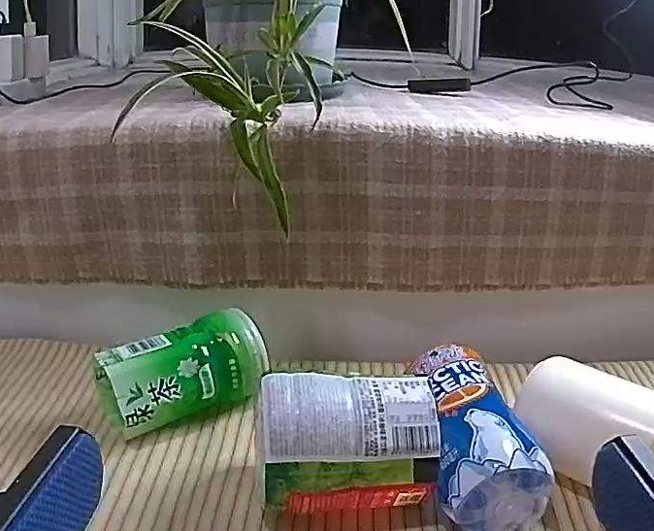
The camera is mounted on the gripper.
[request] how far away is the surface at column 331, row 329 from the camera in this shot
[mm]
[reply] approximately 504 mm
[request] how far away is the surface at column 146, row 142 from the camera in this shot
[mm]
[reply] approximately 436 mm
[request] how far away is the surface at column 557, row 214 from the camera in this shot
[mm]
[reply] approximately 460 mm
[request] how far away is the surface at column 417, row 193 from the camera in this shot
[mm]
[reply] approximately 452 mm
